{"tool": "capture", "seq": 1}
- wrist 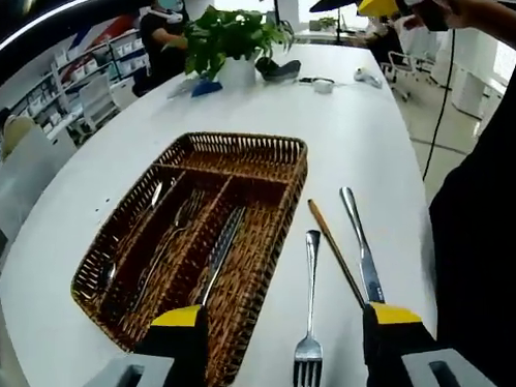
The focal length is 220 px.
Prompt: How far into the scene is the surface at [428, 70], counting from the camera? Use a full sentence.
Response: The photo places the surface at [428, 70] at a depth of 111.3 inches.

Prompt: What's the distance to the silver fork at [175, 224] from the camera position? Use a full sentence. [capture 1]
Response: The distance between the lens and the silver fork at [175, 224] is 11.9 inches.

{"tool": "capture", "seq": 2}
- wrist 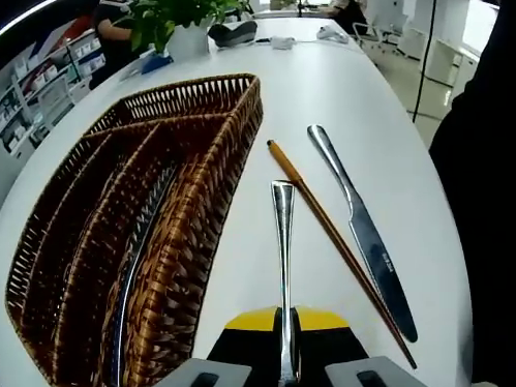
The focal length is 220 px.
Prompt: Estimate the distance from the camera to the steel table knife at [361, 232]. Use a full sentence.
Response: From where the picture was taken, the steel table knife at [361, 232] is about 5.7 inches away.

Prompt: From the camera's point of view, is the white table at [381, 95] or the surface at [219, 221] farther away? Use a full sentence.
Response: Of the surface at [219, 221] and the white table at [381, 95], the more remote from the camera is the white table at [381, 95].

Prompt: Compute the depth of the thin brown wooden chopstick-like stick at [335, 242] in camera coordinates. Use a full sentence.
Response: The range from the camera to the thin brown wooden chopstick-like stick at [335, 242] is 5.6 inches.

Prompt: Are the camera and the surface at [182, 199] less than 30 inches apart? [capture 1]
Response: Yep.

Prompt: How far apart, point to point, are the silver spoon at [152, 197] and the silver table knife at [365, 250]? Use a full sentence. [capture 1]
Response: The direct distance between the silver spoon at [152, 197] and the silver table knife at [365, 250] works out to 13.3 inches.

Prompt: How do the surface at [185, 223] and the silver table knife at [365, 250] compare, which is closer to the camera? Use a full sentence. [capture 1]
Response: Between the surface at [185, 223] and the silver table knife at [365, 250], the one closer to the camera is the silver table knife at [365, 250].

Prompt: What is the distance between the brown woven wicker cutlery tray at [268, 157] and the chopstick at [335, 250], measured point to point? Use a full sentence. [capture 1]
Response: The 3D distance between the brown woven wicker cutlery tray at [268, 157] and the chopstick at [335, 250] comes to 7.8 inches.

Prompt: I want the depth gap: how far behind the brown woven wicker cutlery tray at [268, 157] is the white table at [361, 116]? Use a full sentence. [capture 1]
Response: The distance from the camera to the white table at [361, 116] exceeds that to the brown woven wicker cutlery tray at [268, 157] by 3.8 inches.

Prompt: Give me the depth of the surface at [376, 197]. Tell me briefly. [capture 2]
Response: The surface at [376, 197] sits 6.4 inches from the camera.

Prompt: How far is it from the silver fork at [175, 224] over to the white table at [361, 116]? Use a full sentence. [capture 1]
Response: The segment joining the silver fork at [175, 224] and the white table at [361, 116] has a length of 18.4 inches.

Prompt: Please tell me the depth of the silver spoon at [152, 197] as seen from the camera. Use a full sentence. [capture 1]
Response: As far as I can tell, the silver spoon at [152, 197] is 13.7 inches from the camera.

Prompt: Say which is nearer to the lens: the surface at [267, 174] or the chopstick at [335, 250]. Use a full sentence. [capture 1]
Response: Of the surface at [267, 174] and the chopstick at [335, 250], the one in front from the camera's view is the chopstick at [335, 250].

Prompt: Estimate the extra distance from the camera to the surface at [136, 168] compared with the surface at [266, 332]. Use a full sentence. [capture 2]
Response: Seen from the camera, the surface at [136, 168] lies further off than the surface at [266, 332] by about 3.9 inches.

